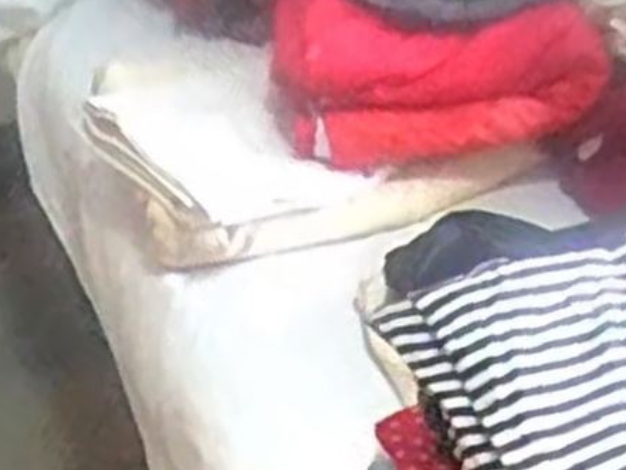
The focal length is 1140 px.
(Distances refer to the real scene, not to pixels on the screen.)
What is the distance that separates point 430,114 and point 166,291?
26.4cm

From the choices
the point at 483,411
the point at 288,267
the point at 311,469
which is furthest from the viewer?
the point at 288,267

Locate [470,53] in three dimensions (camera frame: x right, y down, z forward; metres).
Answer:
(0.139, -0.160, 0.992)

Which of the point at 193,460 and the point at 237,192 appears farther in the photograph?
the point at 237,192

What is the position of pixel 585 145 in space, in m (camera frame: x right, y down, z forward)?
(0.236, -0.078, 0.972)

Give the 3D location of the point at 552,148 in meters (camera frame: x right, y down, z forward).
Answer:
(0.208, -0.075, 0.975)

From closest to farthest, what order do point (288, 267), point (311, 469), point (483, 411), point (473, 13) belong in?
1. point (483, 411)
2. point (311, 469)
3. point (288, 267)
4. point (473, 13)

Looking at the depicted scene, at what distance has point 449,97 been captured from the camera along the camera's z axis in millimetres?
984

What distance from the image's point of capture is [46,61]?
124.5 centimetres

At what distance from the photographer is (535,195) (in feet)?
3.290

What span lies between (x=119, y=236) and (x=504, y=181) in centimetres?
34.6

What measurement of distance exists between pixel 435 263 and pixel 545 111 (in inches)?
7.73

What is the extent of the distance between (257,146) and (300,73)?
11.7cm

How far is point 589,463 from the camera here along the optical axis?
1.577ft

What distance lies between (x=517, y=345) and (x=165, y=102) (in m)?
0.654

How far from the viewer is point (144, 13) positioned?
1331mm

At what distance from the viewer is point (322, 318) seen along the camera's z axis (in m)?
0.880

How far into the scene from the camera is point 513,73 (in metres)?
0.972

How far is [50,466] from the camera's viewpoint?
1.480 metres

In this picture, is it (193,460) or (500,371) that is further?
(193,460)

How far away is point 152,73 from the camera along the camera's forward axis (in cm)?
110.0

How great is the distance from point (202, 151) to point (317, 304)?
0.269m

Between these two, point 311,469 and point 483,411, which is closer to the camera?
point 483,411
